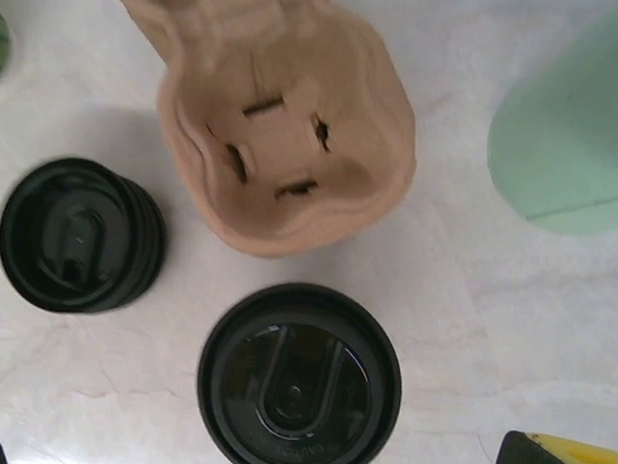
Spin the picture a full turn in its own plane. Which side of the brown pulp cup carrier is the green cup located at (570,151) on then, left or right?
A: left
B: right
B

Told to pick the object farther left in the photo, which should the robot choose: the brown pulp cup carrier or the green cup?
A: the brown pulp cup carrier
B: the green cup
A

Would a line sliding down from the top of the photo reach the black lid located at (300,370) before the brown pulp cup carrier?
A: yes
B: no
B

